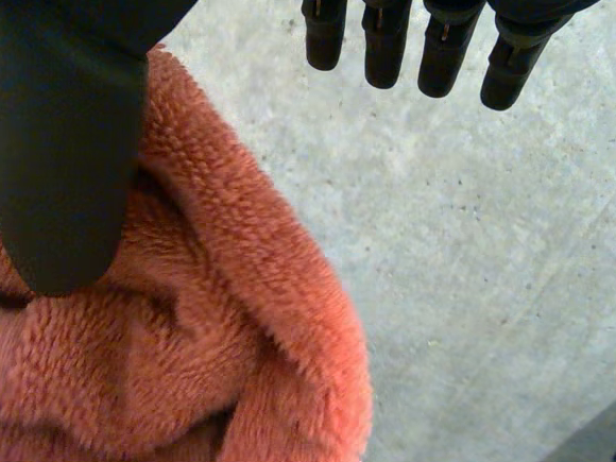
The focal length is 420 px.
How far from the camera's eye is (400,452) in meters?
0.769

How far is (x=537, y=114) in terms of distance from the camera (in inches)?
22.69

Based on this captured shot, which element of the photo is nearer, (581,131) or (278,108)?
(278,108)

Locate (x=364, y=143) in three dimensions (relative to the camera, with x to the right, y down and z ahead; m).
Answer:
(0.071, -0.109, 0.529)

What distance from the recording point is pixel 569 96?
578 mm

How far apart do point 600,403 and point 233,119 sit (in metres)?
0.933

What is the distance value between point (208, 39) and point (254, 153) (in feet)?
0.428

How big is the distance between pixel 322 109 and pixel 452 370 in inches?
19.67

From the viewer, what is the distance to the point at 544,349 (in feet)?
2.486

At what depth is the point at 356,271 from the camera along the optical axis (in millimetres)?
595

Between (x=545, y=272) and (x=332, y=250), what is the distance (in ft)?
1.238

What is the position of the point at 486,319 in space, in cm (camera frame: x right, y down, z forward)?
(29.7, 14.7, 69.4)

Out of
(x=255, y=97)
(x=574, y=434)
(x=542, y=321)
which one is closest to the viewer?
(x=255, y=97)

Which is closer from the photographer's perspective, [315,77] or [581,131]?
[315,77]

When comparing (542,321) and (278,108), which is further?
(542,321)

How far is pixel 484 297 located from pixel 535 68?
34.5cm

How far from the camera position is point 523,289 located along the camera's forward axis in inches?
27.09

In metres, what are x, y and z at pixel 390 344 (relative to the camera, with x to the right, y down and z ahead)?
(0.130, 0.180, 0.661)

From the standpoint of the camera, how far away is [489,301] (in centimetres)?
67.9

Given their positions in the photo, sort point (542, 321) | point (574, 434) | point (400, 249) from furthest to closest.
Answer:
point (574, 434) → point (542, 321) → point (400, 249)

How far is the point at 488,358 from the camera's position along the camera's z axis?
730 millimetres

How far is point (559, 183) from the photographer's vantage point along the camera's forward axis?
2.060ft

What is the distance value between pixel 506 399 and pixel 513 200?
0.407m
